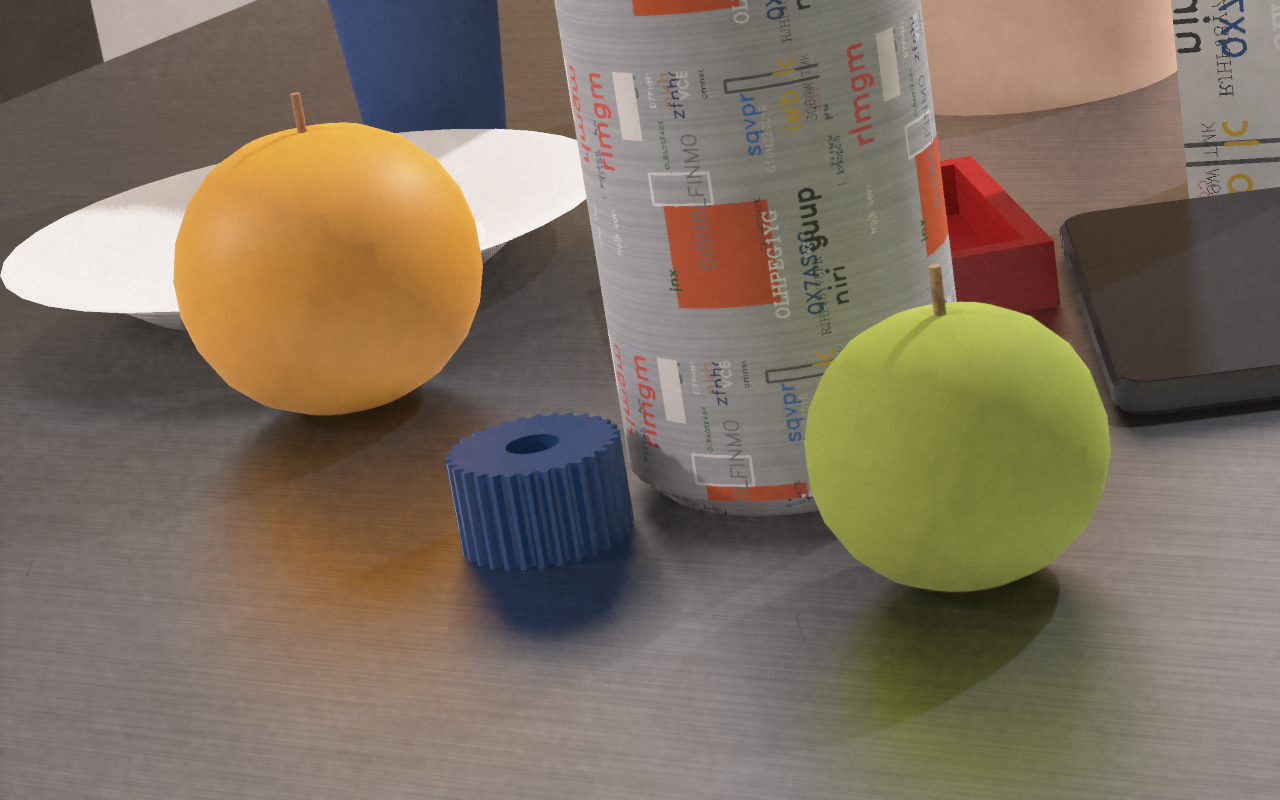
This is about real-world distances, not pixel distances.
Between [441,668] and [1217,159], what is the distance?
0.32 metres

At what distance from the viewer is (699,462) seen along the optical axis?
0.62 metres

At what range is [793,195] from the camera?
1.952ft

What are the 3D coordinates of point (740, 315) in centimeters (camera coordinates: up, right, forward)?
(1.8, 2.2, 60.4)

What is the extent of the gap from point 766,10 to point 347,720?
169 mm

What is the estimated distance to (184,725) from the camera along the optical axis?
1.858ft

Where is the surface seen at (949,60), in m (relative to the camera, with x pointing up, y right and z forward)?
(0.113, 0.103, 0.937)

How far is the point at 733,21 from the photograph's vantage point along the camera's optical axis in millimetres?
583

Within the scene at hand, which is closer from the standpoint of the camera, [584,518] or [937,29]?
[584,518]

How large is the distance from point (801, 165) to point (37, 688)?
196 mm

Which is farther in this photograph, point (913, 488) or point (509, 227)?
point (509, 227)

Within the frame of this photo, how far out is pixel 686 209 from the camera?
600 mm

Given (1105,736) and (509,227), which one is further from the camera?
(509,227)

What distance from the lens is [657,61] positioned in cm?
59.0

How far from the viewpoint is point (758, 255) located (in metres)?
0.60

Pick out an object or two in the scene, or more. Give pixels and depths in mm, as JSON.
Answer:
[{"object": "gear", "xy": [540, 491], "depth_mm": 613}]

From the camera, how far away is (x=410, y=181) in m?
0.71

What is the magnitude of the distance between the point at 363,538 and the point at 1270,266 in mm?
242
